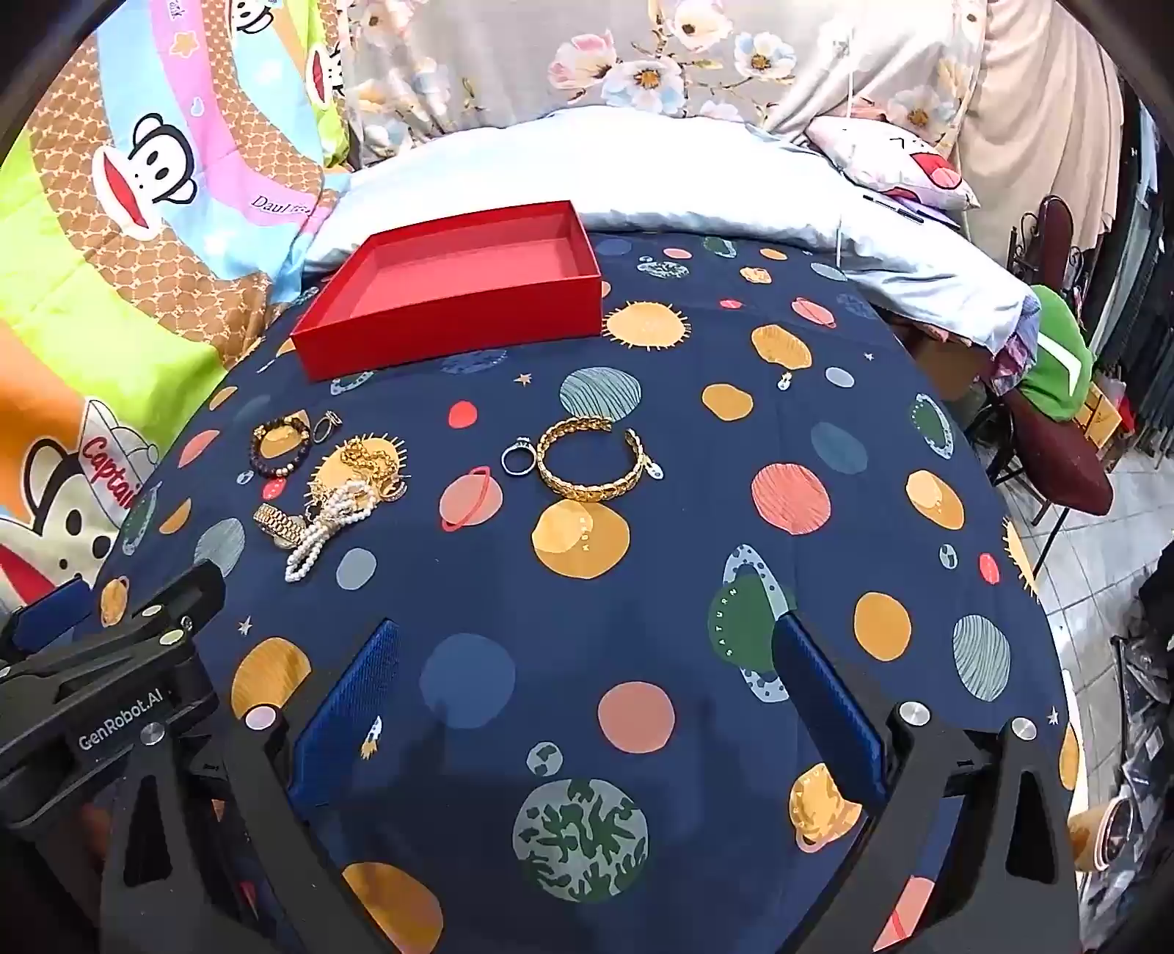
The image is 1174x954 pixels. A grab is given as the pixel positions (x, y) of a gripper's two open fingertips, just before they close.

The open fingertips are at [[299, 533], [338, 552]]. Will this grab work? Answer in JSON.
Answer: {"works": true}

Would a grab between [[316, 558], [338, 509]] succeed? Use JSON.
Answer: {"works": false, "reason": "too_narrow"}

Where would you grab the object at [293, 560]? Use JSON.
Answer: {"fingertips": [[309, 520], [346, 545]]}

